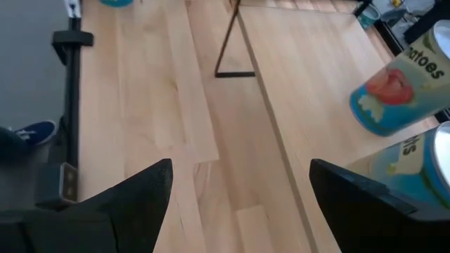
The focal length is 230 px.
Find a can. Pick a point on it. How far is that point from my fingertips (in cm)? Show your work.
Where the fingertips would meet: at (245, 167), depth ≈ 10.9 cm
Can: at (403, 94), depth ≈ 21.0 cm
Forward = object depth - fingertip depth = 21.0 - 10.9 = 10.1 cm
Right of the fingertips ≈ 15.7 cm
Down from the fingertips ≈ -5.0 cm
Distance = sqrt(forward^2 + right^2 + down^2) = sqrt(10.1^2 + 15.7^2 + (-5.0)^2) = 19.3 cm
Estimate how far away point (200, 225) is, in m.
0.31
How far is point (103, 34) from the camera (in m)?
0.41
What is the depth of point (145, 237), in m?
0.08
